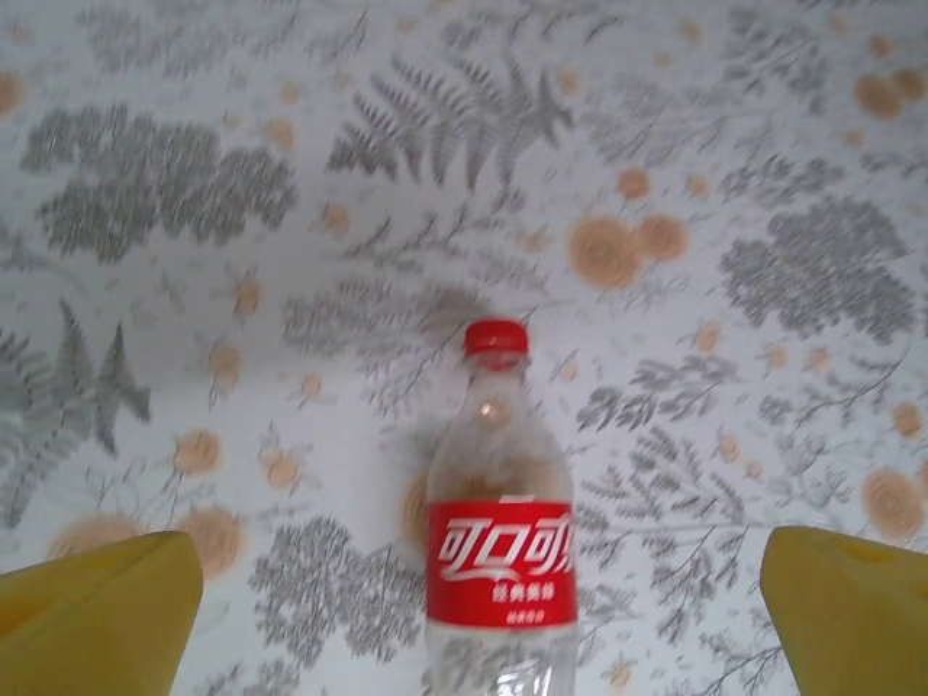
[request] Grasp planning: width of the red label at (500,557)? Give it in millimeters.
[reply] Roughly 58 millimeters.
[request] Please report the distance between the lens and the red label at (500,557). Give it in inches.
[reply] Looks like 8.2 inches.
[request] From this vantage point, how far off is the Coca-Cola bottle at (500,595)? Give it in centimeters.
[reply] 20.5 centimeters, roughly.
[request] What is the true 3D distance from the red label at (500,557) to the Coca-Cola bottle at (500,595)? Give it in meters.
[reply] Somewhere around 0.013 meters.
